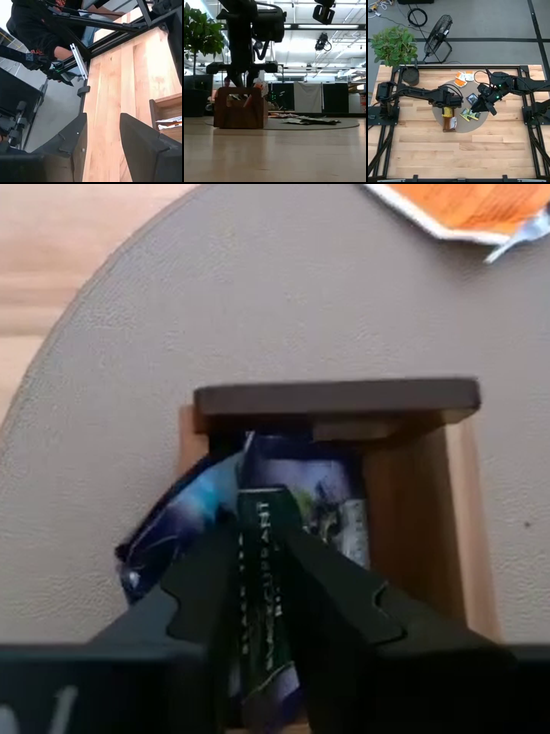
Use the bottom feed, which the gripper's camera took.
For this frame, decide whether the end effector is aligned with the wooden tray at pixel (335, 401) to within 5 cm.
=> Yes
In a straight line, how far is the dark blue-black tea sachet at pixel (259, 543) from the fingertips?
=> Roughly 8 mm.
